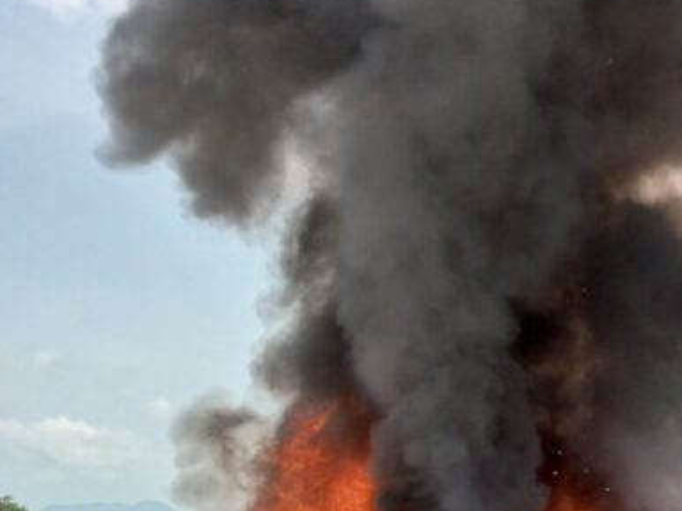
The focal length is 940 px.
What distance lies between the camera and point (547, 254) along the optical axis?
22.6 meters

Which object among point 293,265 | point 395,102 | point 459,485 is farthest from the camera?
point 293,265

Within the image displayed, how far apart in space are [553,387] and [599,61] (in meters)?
9.04

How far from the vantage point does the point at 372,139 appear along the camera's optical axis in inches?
861

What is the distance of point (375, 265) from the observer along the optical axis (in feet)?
67.2

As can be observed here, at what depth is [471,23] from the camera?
22494mm

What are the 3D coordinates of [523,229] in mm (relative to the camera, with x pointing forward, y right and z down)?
(22455, 4372, -629)

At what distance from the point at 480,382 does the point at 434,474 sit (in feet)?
7.68

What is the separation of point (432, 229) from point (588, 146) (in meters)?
6.26

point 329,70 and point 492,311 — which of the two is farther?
point 329,70

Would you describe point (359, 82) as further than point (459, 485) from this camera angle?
Yes

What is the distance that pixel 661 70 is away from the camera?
26.3m

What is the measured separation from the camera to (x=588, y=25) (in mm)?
26100

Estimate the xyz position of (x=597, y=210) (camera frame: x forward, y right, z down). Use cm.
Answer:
(2589, 716, -129)

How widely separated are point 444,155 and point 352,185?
221 cm

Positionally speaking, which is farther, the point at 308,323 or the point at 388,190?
the point at 308,323

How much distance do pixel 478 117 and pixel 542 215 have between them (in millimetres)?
2869

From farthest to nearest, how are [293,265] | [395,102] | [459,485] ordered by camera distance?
1. [293,265]
2. [395,102]
3. [459,485]

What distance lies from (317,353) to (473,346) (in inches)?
218

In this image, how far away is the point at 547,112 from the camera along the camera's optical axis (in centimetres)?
2371

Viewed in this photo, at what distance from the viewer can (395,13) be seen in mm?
22710

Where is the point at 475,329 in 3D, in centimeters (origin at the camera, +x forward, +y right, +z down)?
(1992, 286, 157)

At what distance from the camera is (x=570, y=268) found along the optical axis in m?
25.1
